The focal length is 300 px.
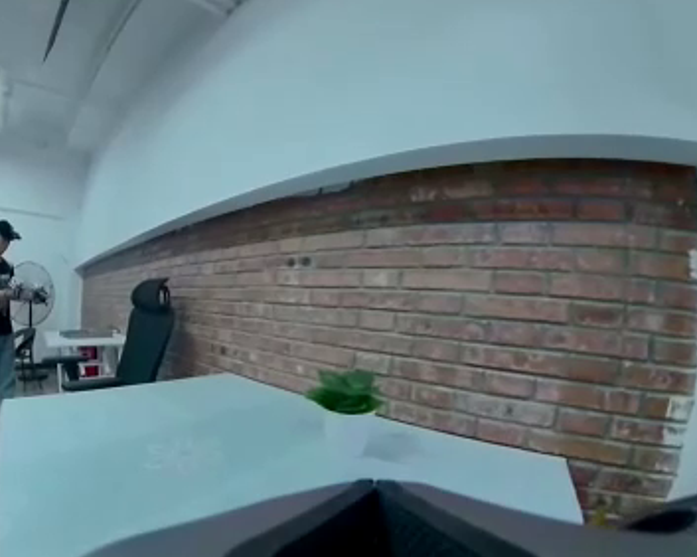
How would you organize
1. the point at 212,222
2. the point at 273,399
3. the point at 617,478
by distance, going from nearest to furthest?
the point at 617,478, the point at 273,399, the point at 212,222

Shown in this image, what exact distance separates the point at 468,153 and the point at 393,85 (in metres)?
0.283

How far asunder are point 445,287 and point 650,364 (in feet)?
1.652

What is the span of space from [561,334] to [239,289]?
3.687 ft

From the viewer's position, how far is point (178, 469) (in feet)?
1.361

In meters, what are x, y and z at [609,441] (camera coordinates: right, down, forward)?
(0.556, 0.327, 0.432)

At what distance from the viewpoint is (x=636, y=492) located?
1.188 ft

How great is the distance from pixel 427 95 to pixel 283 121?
0.505 metres

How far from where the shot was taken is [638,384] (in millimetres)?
426

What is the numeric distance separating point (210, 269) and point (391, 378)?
3.358 ft

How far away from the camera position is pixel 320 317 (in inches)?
36.77

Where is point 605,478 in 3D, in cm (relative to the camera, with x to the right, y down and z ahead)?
(55.9, 41.6, 41.3)

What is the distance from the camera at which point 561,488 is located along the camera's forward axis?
1.201 ft

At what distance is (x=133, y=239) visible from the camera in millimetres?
1819

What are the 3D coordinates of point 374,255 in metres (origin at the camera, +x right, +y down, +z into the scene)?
(0.072, -0.066, 0.855)

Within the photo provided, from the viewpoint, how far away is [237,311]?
1193 millimetres

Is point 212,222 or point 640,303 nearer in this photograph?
point 640,303

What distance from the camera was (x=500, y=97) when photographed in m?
0.567

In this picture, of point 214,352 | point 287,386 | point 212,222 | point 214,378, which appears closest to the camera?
point 287,386

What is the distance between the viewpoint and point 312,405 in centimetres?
83.4

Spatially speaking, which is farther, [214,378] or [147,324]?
[147,324]

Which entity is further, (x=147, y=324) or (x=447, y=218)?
(x=147, y=324)

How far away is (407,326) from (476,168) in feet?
1.470
